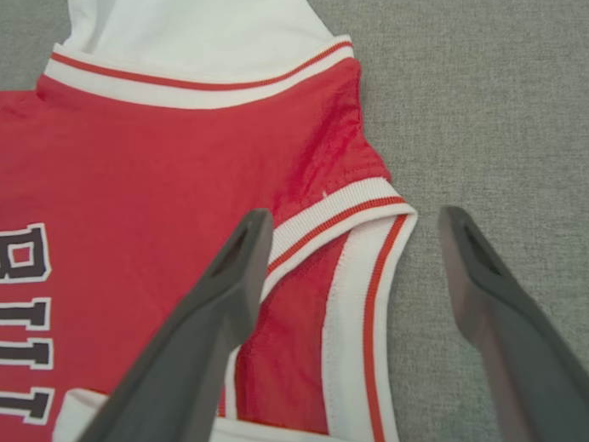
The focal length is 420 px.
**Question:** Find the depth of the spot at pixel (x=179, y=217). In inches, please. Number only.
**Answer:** 7.1

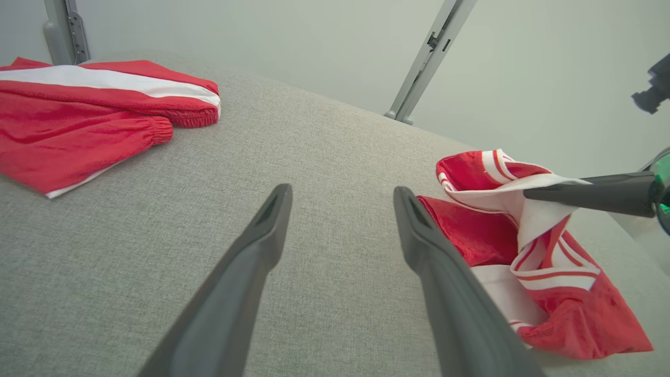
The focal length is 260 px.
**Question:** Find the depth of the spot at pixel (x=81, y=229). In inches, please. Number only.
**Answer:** 7.1

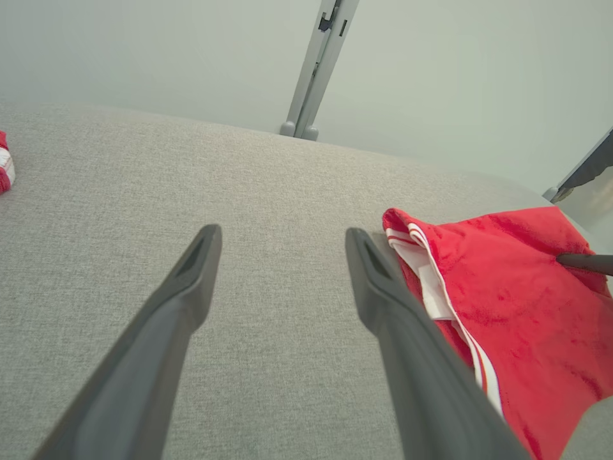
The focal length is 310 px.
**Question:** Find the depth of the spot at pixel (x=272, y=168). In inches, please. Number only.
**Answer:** 14.5

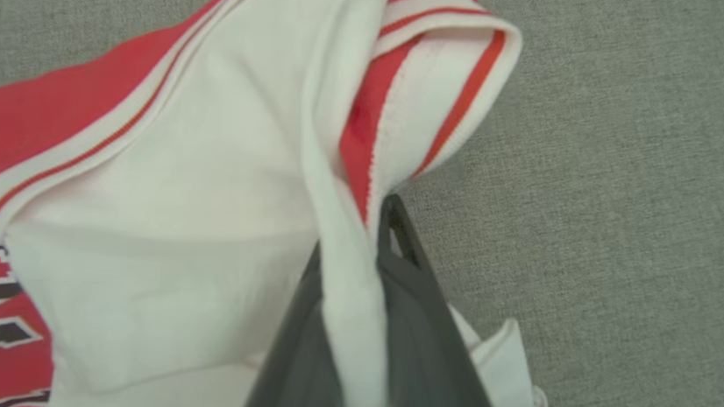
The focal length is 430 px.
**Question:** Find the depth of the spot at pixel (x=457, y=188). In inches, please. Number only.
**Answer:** 6.8

